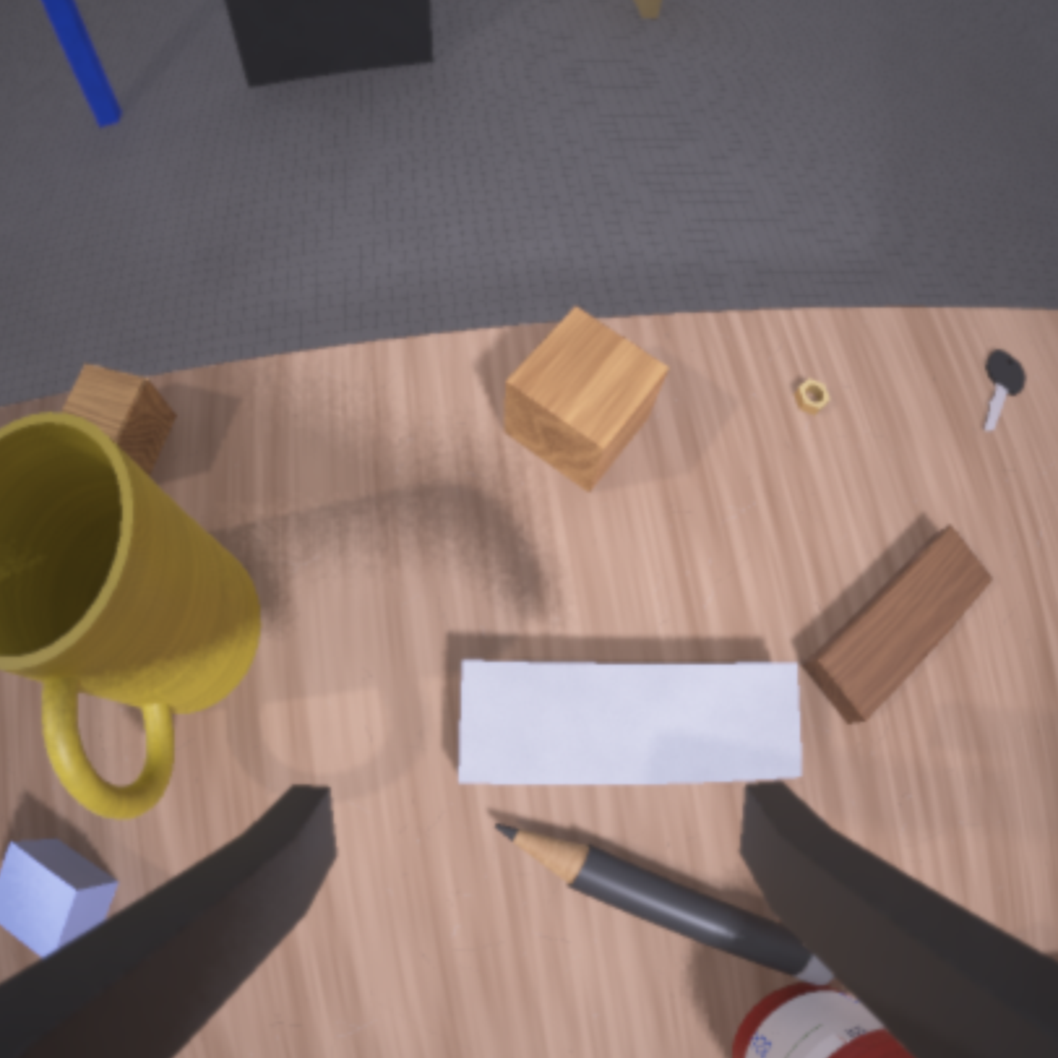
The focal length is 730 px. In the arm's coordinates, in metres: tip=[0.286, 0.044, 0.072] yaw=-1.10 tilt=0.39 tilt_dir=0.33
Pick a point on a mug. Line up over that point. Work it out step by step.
Mug: at (48, 566)
Spot straight below the gripper: (519, 803)
Gap right in the picture ≈ -0.159 m
Gap up in the picture ≈ 0.067 m
Picture right, in the arm's axes = (cos(yaw), sin(yaw)) = (cos(-1.10), sin(-1.10)) = (0.454, -0.891)
Picture up, in the arm's axes = (-sin(yaw), cos(yaw)) = (0.891, 0.454)
Move = gap right × picture right + gap up × picture up = -0.159 × (0.454, -0.891) + 0.067 × (0.891, 0.454) = (-0.012, 0.172) m
Target = tip + move = (0.286, 0.044) + (-0.012, 0.172) = (0.274, 0.216) m
Length of the move = √((-0.012)² + 0.172²) = 0.172 m
Lined up before moving (within 0.02 m)? 0.172 ≥ 0.02, so no
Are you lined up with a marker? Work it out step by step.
Marker: at (673, 905)
Spot straight below the gripper: (519, 803)
Gap right in the picture ≈ 0.049 m
Gap up in the picture ≈ -0.035 m
Picture right, in the arm's axes = (cos(yaw), sin(yaw)) = (cos(-1.10), sin(-1.10)) = (0.454, -0.891)
Picture up, in the arm's axes = (-sin(yaw), cos(yaw)) = (0.891, 0.454)
Move = gap right × picture right + gap up × picture up = 0.049 × (0.454, -0.891) + (-0.035) × (0.891, 0.454) = (-0.009, -0.060) m
Target = tip + move = (0.286, 0.044) + (-0.009, -0.060) = (0.277, -0.016) m
Length of the move = √((-0.009)² + (-0.060)²) = 0.061 m
Lined up (within 0.02 m)? 0.061 ≥ 0.02, so no
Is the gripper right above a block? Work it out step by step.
Block: at (629, 723)
Spot straight below the gripper: (519, 803)
Gap right in the picture ≈ 0.035 m
Gap up in the picture ≈ 0.027 m
Picture right, in the arm's axes = (cos(yaw), sin(yaw)) = (cos(-1.10), sin(-1.10)) = (0.454, -0.891)
Picture up, in the arm's axes = (-sin(yaw), cos(yaw)) = (0.891, 0.454)
Move = gap right × picture right + gap up × picture up = 0.035 × (0.454, -0.891) + 0.027 × (0.891, 0.454) = (0.040, -0.019) m
Target = tip + move = (0.286, 0.044) + (0.040, -0.019) = (0.326, 0.025) m
Length of the move = √(0.040² + (-0.019)²) = 0.044 m
Lined up (within 0.02 m)? 0.044 ≥ 0.02, so no
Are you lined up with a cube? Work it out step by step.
Cube: at (582, 397)
Spot straight below the gripper: (519, 803)
Gap right in the picture ≈ 0.021 m
Gap up in the picture ≈ 0.133 m
Picture right, in the arm's axes = (cos(yaw), sin(yaw)) = (cos(-1.10), sin(-1.10)) = (0.454, -0.891)
Picture up, in the arm's axes = (-sin(yaw), cos(yaw)) = (0.891, 0.454)
Move = gap right × picture right + gap up × picture up = 0.021 × (0.454, -0.891) + 0.133 × (0.891, 0.454) = (0.128, 0.042) m
Target = tip + move = (0.286, 0.044) + (0.128, 0.042) = (0.414, 0.086) m
Length of the move = √(0.128² + 0.042²) = 0.135 m
Lined up (within 0.02 m)? 0.135 ≥ 0.02, so no
